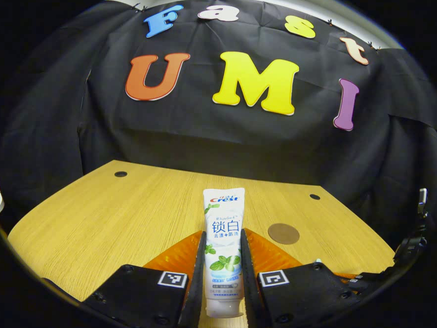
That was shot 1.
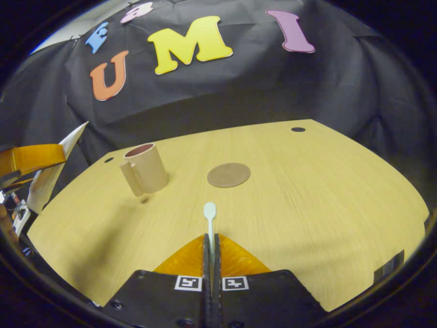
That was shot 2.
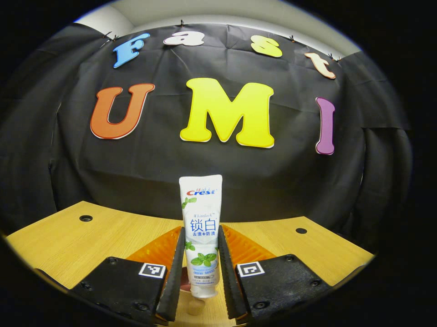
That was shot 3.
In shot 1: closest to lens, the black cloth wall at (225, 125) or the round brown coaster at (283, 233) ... The round brown coaster.
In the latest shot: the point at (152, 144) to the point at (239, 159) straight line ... 0.304m.
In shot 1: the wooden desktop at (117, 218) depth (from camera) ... 0.302m.
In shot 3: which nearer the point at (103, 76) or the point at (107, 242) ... The point at (107, 242).
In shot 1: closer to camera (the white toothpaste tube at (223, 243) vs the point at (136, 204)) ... The white toothpaste tube at (223, 243).
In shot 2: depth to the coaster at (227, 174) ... 0.311m.
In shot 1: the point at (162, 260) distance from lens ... 0.084m.
